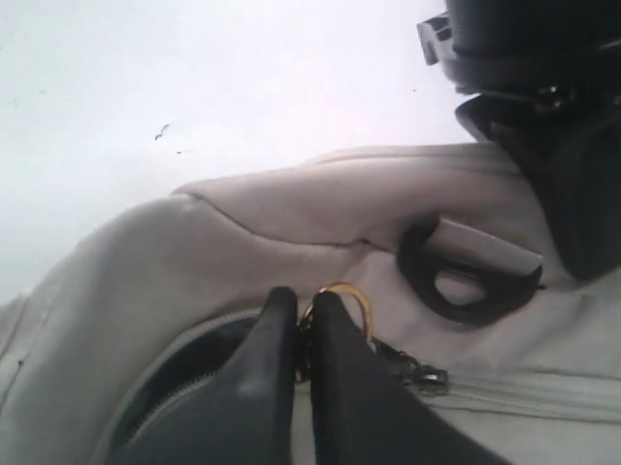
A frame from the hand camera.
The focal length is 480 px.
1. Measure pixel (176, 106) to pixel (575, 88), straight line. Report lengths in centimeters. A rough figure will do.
About 25 cm.
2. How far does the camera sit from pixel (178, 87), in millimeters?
Close to 322 mm.
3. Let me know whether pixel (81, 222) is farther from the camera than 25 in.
Nope.
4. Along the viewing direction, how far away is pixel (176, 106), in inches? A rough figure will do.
Its depth is about 12 in.
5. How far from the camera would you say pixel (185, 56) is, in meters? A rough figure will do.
Depth: 0.33 m.
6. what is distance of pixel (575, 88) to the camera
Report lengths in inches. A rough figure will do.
Maybe 5 in.
